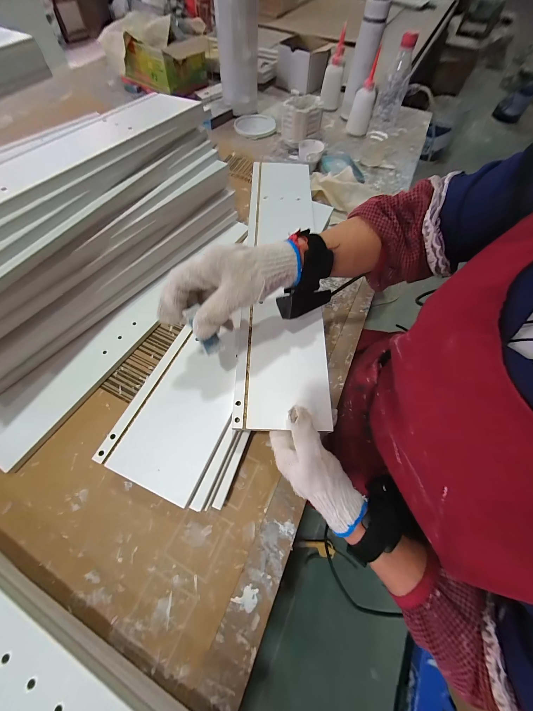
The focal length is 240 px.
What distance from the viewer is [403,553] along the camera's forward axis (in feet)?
0.784

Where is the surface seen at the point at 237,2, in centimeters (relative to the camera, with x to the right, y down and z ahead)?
(-6.8, -81.9, 56.3)

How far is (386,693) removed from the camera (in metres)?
0.750

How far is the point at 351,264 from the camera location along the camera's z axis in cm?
29.2

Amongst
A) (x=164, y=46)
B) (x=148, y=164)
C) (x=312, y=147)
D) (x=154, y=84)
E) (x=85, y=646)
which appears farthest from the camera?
(x=154, y=84)

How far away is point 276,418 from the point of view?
290mm

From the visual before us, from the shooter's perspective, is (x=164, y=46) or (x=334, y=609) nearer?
(x=164, y=46)

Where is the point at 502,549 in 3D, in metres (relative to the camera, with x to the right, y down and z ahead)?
(0.123, 0.101, 0.127)

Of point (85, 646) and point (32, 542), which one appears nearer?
point (85, 646)

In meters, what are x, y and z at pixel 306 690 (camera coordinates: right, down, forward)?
(0.126, 1.046, 0.758)

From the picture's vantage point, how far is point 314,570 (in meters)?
0.885

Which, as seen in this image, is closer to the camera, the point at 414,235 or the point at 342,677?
the point at 414,235

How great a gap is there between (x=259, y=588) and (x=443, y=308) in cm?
35.1

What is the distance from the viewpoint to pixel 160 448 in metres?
0.283

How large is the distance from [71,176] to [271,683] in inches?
53.06

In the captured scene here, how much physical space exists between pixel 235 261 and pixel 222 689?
1.400 ft

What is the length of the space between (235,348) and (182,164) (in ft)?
1.078

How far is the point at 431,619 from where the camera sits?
21.4 centimetres

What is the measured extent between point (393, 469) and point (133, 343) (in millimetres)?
399

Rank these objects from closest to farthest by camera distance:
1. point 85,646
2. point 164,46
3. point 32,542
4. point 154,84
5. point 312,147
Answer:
1. point 85,646
2. point 32,542
3. point 312,147
4. point 164,46
5. point 154,84

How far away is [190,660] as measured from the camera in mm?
251

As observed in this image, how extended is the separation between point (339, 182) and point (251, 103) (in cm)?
50.5

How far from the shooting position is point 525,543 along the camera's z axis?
12.0 cm
